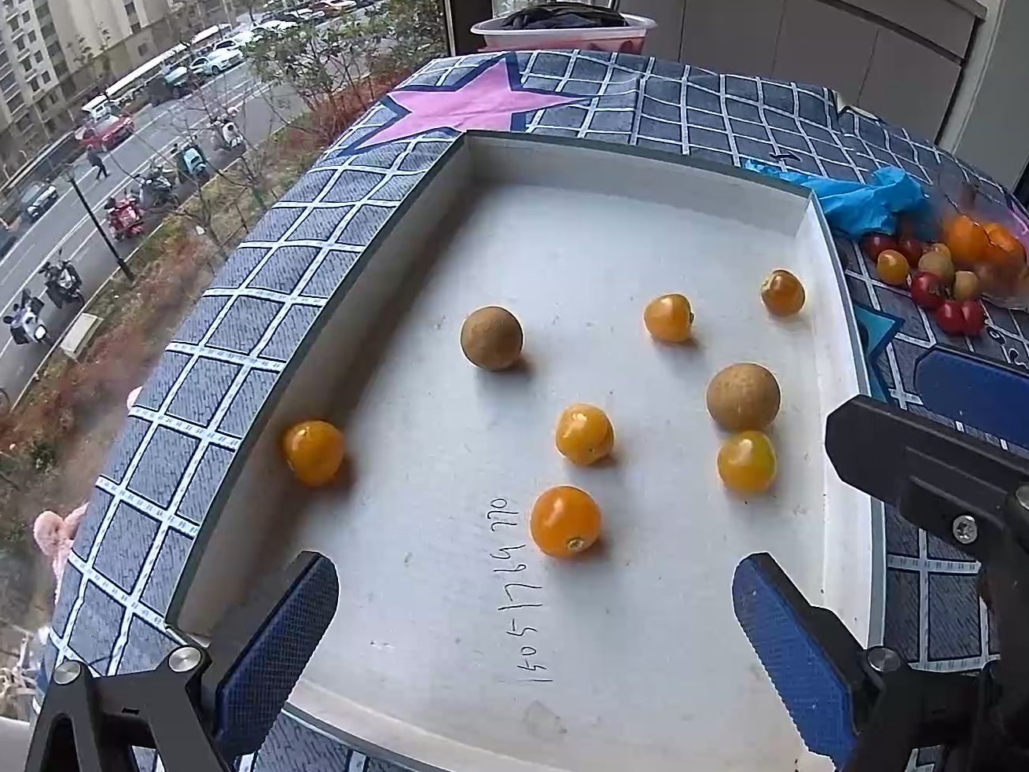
Q1. Does the brown round fruit located at (492, 336) have a width above 0.4 inches? (yes/no)
A1. Yes.

Q2. The spot occupied by the white tray located at (641, 707) is where the brown round fruit located at (492, 336) needs to end up; what move in the camera's left/right, up/down and forward/back directions gets it there?
A2. Right 1.9 inches, down 4.6 inches, back 2.0 inches.

Q3. If someone slid the white tray located at (641, 707) over to the orange fruit located at (562, 516), would it travel up or down in the frame?
A3. Up.

Q4. Check this for me: is the orange fruit located at (562, 516) narrower than 0.4 inches? (yes/no)
A4. No.

